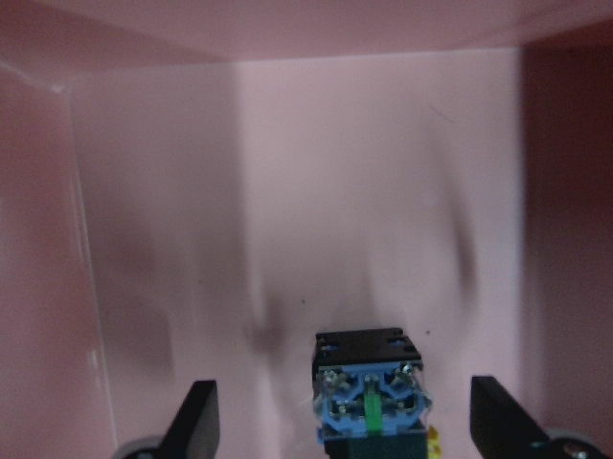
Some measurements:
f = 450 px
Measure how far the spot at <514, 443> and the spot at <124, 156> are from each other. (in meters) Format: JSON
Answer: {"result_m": 0.147}
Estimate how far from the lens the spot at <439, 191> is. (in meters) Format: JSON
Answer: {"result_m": 0.158}
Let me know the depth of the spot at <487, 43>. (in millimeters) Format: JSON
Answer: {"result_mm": 147}
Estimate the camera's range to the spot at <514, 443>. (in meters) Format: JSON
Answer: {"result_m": 0.115}
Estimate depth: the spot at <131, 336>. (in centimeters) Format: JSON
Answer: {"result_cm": 16.2}
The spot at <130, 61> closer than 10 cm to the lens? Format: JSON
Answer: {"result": false}
